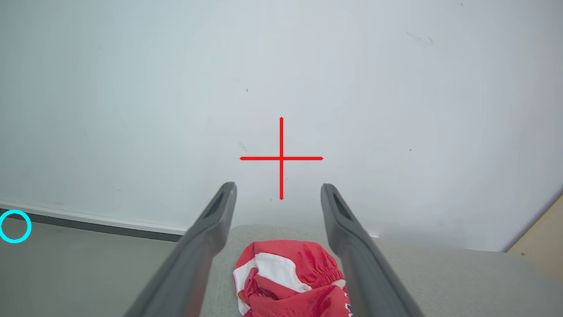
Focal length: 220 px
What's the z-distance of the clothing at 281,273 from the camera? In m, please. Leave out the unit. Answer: 0.308
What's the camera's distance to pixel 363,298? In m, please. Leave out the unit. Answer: 0.060
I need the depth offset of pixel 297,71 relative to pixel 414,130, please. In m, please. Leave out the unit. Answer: -0.087
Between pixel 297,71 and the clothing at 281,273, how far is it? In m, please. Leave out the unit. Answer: 0.459
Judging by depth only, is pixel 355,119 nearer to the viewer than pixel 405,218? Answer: yes
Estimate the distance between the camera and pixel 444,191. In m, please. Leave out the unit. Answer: 0.738
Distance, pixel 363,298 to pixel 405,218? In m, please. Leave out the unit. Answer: 0.867
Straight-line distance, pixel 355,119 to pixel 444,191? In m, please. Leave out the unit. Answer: 0.445
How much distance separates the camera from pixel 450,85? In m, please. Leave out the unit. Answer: 0.557
